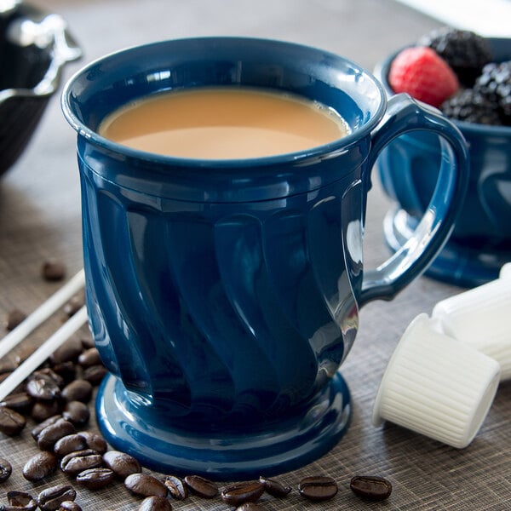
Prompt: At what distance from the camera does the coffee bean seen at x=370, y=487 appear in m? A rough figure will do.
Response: 0.38 m

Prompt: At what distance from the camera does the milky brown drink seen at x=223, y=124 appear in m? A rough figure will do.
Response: 0.38 m

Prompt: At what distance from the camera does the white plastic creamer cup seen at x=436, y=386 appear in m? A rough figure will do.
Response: 0.39 m

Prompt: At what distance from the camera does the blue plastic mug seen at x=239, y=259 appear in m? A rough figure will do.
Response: 0.35 m

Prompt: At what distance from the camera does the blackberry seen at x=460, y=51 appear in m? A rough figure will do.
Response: 0.48 m

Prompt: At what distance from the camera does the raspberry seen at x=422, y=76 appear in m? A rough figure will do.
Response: 0.46 m

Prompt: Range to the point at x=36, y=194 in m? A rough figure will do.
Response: 0.52 m

